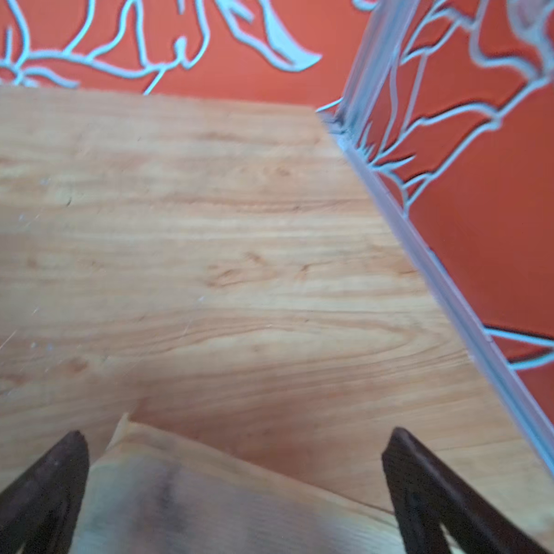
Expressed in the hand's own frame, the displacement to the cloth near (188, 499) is 25 mm to the left, 68 mm down and 24 mm forward.
